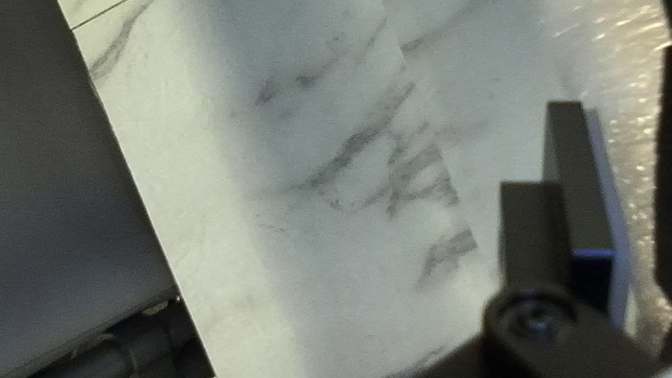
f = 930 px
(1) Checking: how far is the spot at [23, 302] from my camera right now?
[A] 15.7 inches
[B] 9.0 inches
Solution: A
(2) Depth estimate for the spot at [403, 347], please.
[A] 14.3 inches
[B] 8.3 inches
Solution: A
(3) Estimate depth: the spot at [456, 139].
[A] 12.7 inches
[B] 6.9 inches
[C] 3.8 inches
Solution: A
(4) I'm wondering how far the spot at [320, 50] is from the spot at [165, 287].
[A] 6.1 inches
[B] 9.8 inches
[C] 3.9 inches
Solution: A
